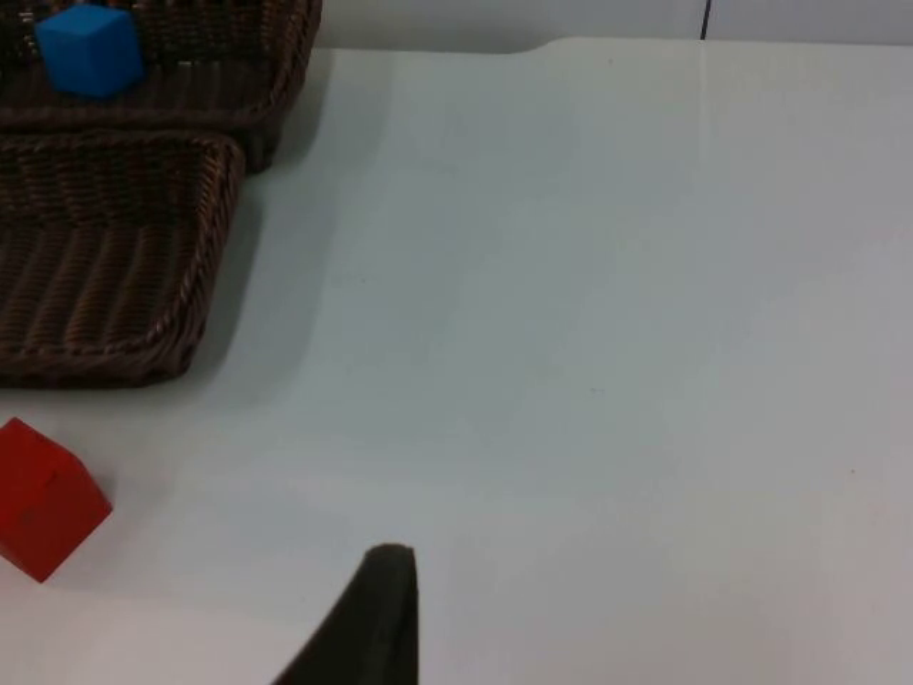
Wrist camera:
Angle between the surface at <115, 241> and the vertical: 89°
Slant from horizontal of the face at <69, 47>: 82°
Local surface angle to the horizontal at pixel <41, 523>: 88°
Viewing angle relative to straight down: 42°
